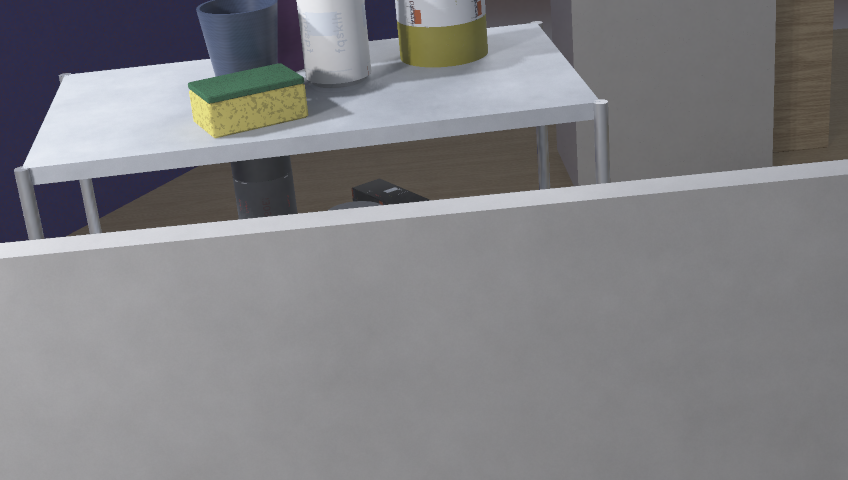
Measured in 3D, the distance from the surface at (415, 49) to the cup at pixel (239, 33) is 0.2m.
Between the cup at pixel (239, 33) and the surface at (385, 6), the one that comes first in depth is the cup at pixel (239, 33).
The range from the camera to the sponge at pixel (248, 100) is 1.2m.
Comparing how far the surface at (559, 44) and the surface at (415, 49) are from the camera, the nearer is the surface at (415, 49).
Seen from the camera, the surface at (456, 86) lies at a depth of 1.2m.
